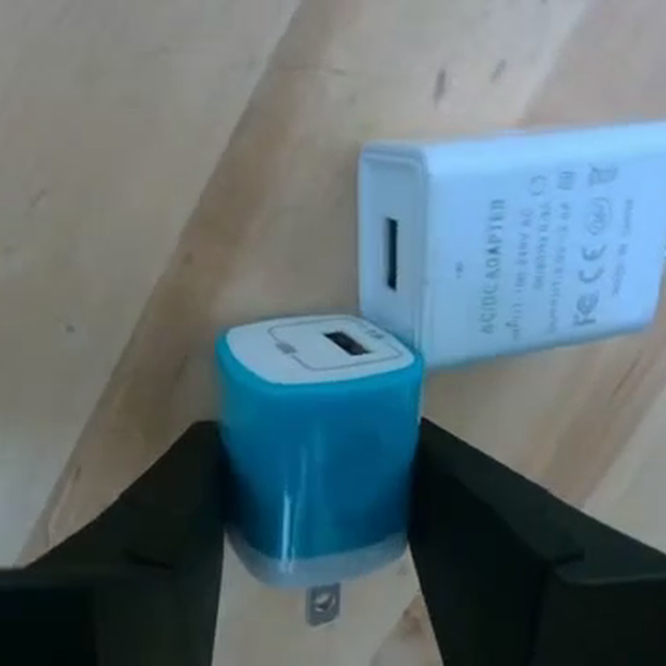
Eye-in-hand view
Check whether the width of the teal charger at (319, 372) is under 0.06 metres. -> yes
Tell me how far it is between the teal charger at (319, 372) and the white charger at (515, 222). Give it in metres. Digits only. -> 0.04
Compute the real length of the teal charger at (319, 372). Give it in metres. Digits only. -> 0.04
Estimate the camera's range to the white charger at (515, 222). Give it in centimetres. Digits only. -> 9
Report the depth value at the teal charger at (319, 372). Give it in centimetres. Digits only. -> 8
